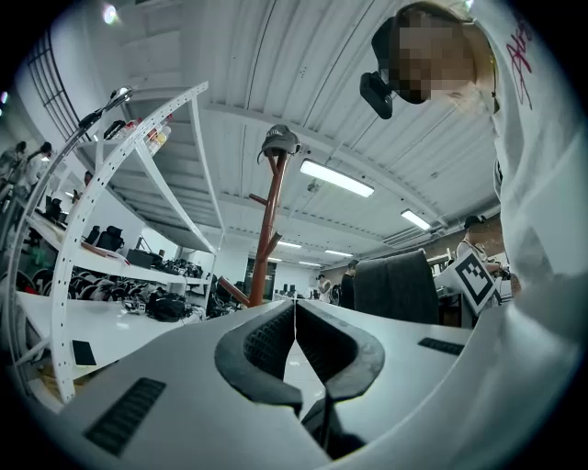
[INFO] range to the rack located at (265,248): 0.34 m
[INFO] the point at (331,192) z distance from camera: 2.59 m
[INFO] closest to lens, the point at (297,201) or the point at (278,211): the point at (297,201)
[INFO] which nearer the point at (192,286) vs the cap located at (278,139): the cap located at (278,139)
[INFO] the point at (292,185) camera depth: 2.56 m
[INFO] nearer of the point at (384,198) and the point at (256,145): the point at (256,145)
